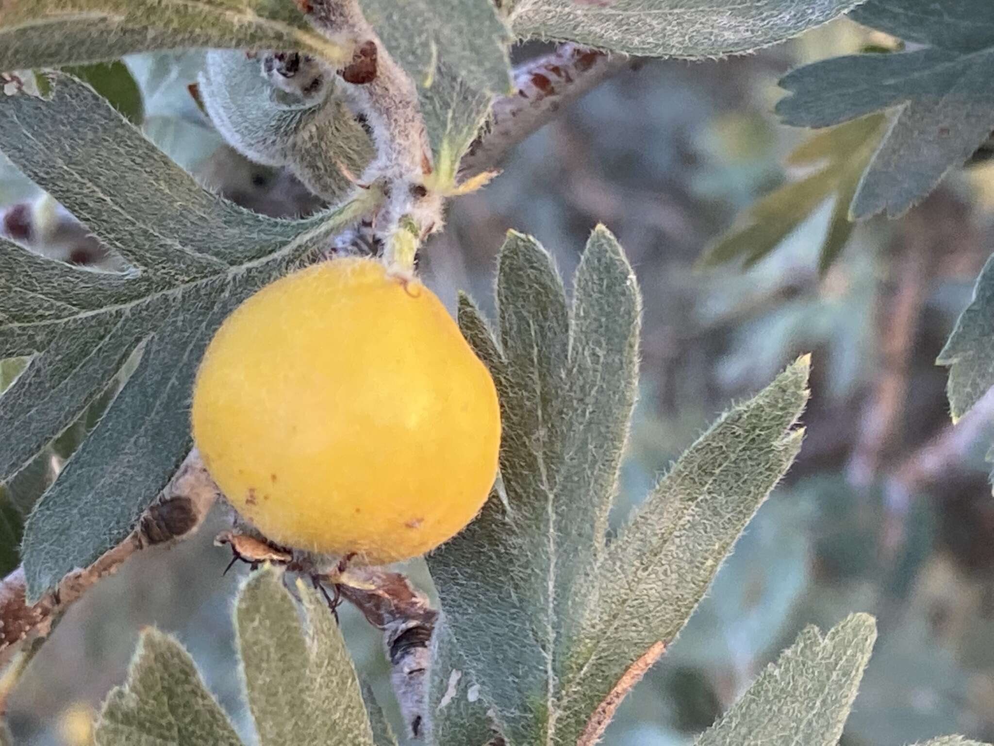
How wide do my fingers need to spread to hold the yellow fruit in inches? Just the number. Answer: 0.6
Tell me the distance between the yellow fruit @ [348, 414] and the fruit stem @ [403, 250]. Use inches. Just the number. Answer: 0.4
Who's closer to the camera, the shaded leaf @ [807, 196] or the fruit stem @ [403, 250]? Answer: fruit stem
